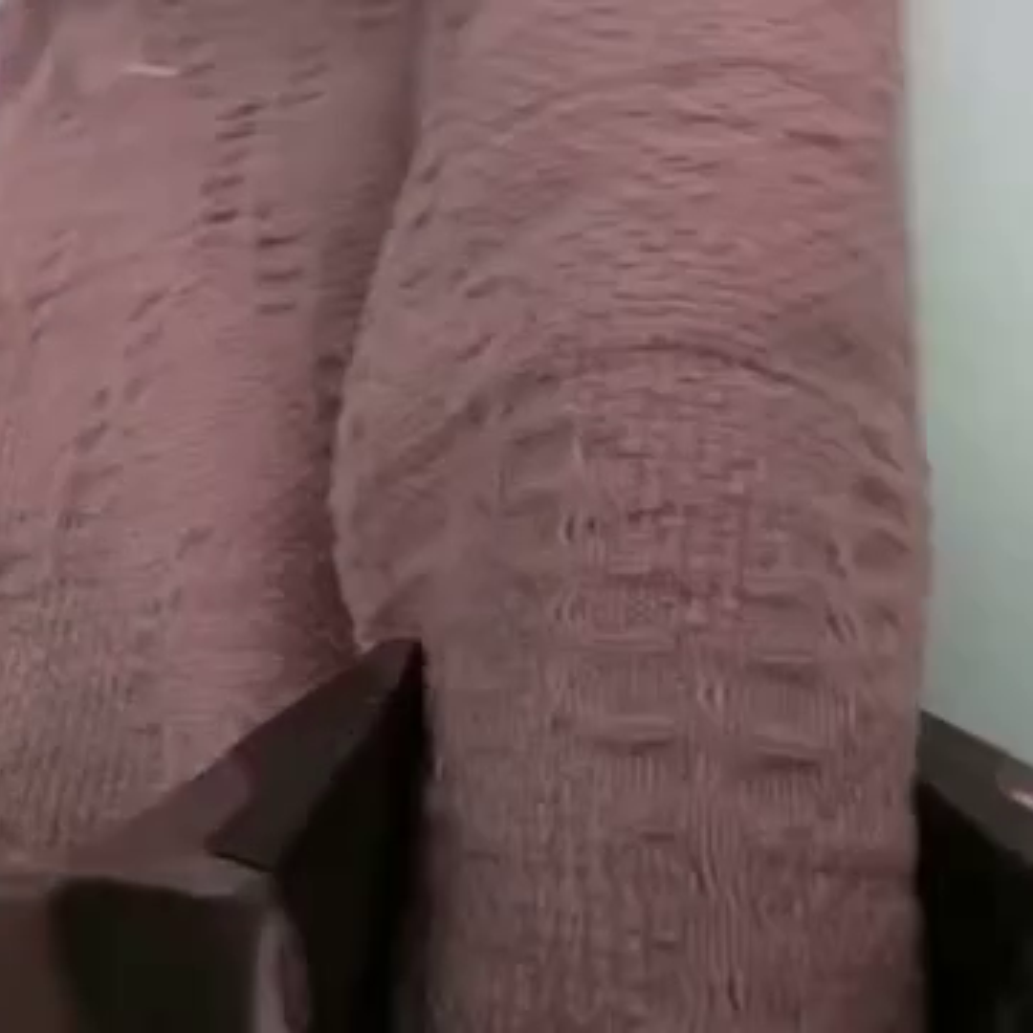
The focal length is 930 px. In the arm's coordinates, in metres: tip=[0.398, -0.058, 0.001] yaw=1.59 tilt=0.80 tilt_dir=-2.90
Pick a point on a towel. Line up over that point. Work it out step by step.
Towel: at (635, 575)
Spot straight below the gripper: (584, 686)
Error right in the image ≈ 0.010 m
Error up in the image ≈ -0.001 m
Image right, in the arm's axes = (cos(yaw), sin(yaw)) = (cos(1.59), sin(1.59)) = (-0.019, 1.000)
Image up, in the arm's axes = (-sin(yaw), cos(yaw)) = (-1.000, -0.019)
Move = error right × image right + error up × image up = 0.010 × (-0.019, 1.000) + (-0.001) × (-1.000, -0.019) = (0.001, 0.010) m
New position = tip + move = (0.398, -0.058) + (0.001, 0.010) = (0.399, -0.048) m
Distance to move = √(0.001² + 0.010²) = 0.010 m
Lined up to begin with (within 0.02 m)? 0.010 < 0.02, so yes
